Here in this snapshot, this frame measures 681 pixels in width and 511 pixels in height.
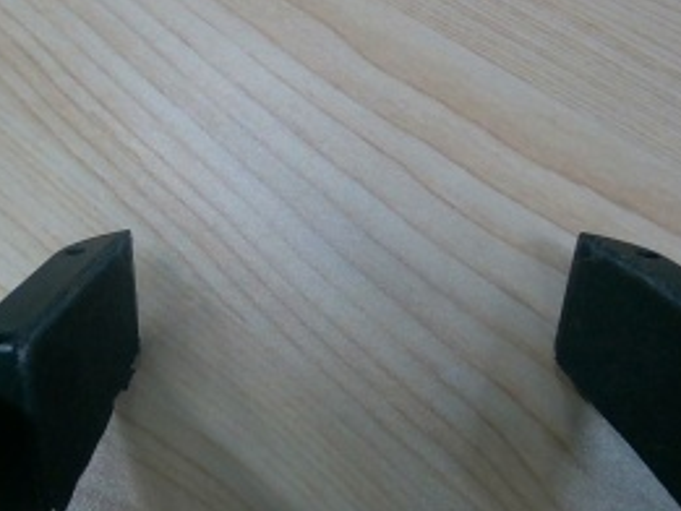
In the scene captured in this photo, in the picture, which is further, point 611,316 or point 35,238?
point 35,238

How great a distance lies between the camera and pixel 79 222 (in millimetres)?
114

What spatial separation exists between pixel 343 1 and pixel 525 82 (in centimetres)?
5.1

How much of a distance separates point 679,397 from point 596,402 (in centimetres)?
2.3

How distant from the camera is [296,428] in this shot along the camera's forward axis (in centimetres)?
10.0

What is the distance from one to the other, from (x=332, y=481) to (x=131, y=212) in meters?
0.066

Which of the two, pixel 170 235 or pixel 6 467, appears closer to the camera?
pixel 6 467

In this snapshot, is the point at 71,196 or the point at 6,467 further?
the point at 71,196

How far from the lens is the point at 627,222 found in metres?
0.123

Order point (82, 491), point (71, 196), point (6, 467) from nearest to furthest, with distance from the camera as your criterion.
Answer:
point (6, 467), point (82, 491), point (71, 196)

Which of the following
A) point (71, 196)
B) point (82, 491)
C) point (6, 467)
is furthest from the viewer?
point (71, 196)

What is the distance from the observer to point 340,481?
0.097m

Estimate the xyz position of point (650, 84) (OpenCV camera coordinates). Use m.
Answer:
(0.073, -0.041, 0.140)

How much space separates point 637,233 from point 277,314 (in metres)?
0.076

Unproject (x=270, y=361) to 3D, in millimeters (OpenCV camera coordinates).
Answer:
(-13, 20, 105)

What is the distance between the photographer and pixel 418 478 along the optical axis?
0.099 meters

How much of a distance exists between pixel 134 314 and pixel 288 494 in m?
0.041

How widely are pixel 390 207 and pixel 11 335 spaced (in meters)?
0.078

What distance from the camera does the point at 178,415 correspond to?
0.327 feet

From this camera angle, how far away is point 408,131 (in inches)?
5.08

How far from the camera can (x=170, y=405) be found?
0.100 m

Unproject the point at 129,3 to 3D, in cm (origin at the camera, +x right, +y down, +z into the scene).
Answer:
(-5.5, -6.6, 14.2)

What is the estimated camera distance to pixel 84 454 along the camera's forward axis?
0.074 meters
